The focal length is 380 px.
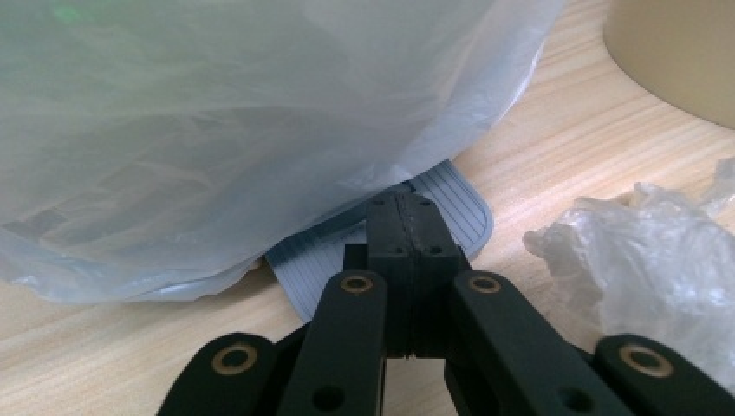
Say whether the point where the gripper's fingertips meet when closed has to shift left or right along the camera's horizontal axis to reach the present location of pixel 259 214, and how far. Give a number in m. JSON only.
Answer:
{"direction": "left", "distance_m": 0.036}

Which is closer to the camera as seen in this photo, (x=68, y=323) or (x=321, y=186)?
(x=321, y=186)

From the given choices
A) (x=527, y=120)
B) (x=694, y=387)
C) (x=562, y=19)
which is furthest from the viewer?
(x=562, y=19)

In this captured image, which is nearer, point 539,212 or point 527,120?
point 539,212

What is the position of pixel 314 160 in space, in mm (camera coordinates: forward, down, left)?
(86, -11, 12)

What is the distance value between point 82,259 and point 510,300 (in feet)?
0.29

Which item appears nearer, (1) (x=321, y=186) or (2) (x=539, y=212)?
(1) (x=321, y=186)

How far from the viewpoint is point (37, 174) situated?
58 millimetres

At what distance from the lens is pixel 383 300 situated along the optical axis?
60 mm

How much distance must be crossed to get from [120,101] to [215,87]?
13 mm

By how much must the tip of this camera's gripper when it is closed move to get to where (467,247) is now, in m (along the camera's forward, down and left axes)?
(0.005, 0.005, -0.022)

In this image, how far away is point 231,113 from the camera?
6.2cm

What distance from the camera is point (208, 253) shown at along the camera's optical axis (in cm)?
9.5

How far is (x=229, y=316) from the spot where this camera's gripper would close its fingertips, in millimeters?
61

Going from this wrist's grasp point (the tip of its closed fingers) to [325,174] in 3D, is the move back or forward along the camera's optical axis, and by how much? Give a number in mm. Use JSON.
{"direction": "back", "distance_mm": 21}

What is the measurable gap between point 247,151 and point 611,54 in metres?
0.18

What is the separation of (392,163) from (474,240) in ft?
0.13

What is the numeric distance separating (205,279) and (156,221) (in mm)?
28

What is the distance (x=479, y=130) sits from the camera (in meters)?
0.10

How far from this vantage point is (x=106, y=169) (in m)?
0.06

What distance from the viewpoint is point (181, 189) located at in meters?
0.07

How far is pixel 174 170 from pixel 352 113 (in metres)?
0.04

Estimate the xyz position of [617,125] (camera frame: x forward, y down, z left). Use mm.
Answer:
(153, -34, -102)

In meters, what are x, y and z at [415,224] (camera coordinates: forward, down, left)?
(0.086, 0.004, -0.011)

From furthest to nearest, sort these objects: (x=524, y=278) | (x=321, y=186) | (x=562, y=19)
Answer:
1. (x=562, y=19)
2. (x=524, y=278)
3. (x=321, y=186)

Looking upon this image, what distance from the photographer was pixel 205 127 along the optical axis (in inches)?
2.49

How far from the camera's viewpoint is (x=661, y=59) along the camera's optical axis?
0.15 m
